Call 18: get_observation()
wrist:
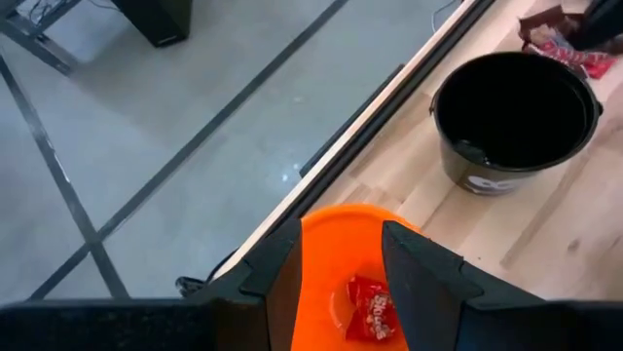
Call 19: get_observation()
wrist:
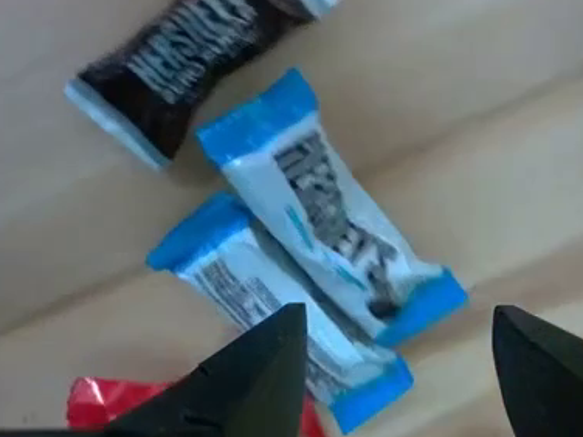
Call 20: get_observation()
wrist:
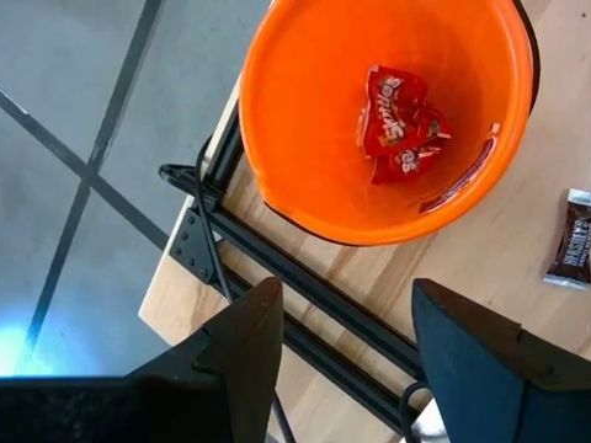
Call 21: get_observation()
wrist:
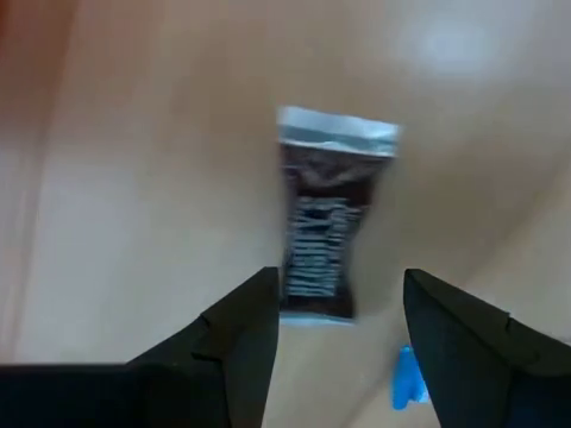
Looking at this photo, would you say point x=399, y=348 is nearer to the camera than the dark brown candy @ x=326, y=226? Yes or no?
no

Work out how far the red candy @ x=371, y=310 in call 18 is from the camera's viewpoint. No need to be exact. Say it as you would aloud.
thirty-six centimetres

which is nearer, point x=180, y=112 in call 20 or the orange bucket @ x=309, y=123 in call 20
the orange bucket @ x=309, y=123 in call 20

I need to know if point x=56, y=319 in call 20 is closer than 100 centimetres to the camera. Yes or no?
no

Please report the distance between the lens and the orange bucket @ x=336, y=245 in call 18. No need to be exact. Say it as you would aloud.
thirty-six centimetres

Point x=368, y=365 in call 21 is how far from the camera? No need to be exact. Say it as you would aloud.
fifteen centimetres

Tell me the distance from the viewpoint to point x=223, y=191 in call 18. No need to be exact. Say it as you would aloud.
one hundred fifty-three centimetres

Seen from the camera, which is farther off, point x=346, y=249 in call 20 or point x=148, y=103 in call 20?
point x=148, y=103 in call 20

